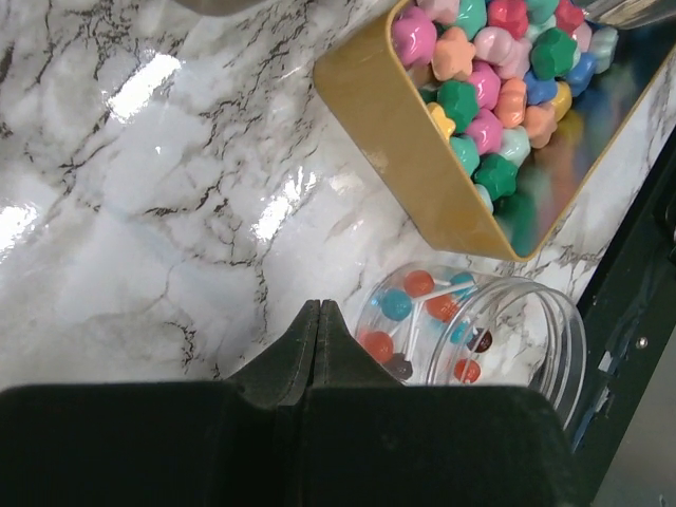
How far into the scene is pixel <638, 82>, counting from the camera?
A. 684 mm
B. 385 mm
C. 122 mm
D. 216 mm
D

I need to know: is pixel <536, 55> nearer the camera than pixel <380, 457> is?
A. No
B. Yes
A

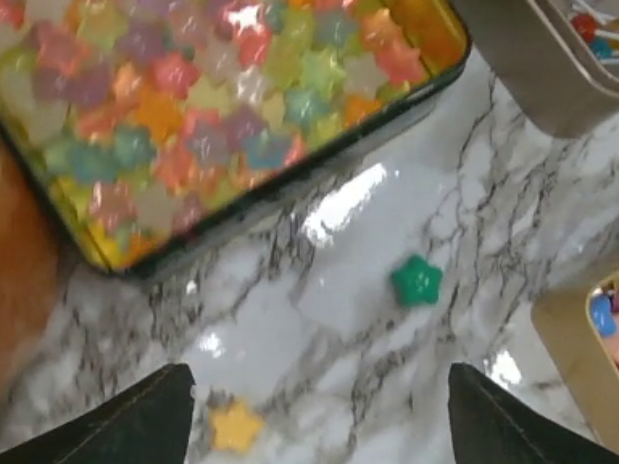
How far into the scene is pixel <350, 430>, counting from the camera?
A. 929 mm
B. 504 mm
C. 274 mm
C

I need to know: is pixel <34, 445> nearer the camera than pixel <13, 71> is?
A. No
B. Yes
B

